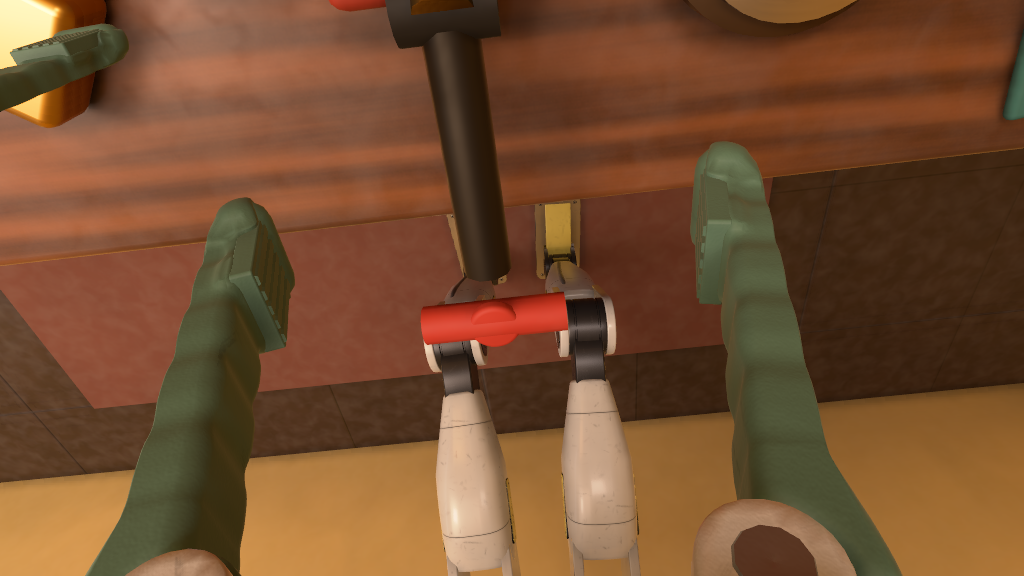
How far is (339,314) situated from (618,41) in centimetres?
122.4

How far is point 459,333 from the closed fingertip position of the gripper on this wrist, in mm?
261

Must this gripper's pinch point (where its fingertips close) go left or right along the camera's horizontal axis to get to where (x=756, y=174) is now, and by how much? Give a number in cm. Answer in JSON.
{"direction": "right", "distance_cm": 7.3}

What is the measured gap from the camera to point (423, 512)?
1603 mm

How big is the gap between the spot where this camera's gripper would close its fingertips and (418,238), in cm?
121.1

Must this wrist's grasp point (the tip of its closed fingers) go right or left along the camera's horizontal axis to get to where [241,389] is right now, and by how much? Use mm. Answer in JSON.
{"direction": "left", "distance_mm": 51}

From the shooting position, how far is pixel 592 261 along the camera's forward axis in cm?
141.4

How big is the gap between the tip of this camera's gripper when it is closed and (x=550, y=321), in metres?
0.256

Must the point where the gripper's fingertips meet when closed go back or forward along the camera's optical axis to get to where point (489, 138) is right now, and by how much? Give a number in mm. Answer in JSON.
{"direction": "forward", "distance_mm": 185}

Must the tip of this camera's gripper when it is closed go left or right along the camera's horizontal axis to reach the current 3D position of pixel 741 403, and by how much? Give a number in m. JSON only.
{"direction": "right", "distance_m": 0.047}

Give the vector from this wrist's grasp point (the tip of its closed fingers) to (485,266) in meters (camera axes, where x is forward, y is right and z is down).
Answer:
(0.227, -0.010, 0.007)

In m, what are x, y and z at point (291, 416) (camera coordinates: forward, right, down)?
(1.729, -0.674, 0.393)

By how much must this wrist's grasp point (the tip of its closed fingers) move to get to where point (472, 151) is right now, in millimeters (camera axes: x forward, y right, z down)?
(181, -16, -64)

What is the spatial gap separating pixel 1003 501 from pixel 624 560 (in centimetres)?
123.7

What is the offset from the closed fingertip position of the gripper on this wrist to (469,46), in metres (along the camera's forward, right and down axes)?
(0.152, -0.016, -0.118)

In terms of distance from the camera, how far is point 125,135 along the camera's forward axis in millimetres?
446

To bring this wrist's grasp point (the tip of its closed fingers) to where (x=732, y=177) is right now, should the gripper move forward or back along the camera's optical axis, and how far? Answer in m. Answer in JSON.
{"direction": "back", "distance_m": 0.025}

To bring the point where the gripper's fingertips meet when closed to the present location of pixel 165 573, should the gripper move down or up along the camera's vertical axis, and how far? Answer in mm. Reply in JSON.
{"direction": "down", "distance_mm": 60}

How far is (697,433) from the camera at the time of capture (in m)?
1.716

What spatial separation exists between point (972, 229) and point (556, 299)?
4.892 feet
